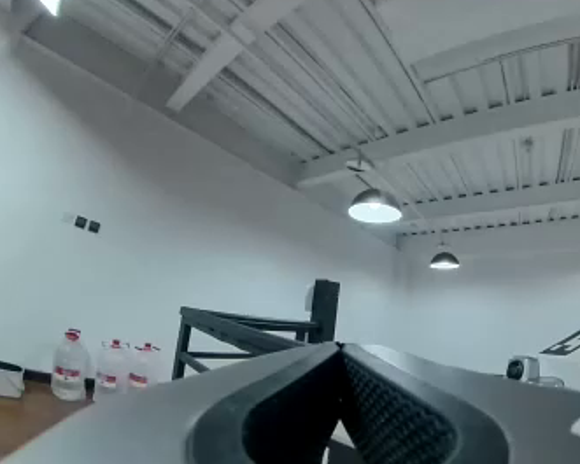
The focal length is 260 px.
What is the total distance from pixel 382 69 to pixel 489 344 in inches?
152.17

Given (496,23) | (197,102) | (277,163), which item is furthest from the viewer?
(277,163)

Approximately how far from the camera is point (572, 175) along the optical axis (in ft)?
6.733

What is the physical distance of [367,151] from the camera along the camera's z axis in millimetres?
2600

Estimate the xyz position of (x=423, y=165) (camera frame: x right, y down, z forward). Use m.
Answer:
(1.458, -0.742, 2.628)

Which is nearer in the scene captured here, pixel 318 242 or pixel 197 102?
pixel 197 102

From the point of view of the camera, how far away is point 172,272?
7.398 feet

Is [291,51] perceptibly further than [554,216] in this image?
No

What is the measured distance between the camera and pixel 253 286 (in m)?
2.773

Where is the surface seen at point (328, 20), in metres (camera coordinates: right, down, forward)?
(0.209, -1.415, 1.458)

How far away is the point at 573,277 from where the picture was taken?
2.388 metres

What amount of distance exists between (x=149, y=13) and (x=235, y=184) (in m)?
1.701

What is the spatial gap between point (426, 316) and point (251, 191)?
3289mm

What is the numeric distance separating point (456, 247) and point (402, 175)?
1842 mm

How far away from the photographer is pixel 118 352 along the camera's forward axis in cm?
171.8

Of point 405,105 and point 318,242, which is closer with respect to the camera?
point 405,105

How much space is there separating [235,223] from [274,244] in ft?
1.724

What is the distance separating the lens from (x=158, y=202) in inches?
87.23

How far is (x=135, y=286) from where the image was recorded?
2.042 m

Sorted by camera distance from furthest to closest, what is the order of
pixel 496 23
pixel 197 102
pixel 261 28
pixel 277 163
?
1. pixel 277 163
2. pixel 197 102
3. pixel 261 28
4. pixel 496 23

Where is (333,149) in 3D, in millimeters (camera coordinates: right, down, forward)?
(482, -939, 2886)

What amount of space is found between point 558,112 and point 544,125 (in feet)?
0.508

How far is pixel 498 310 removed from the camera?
10.055 ft
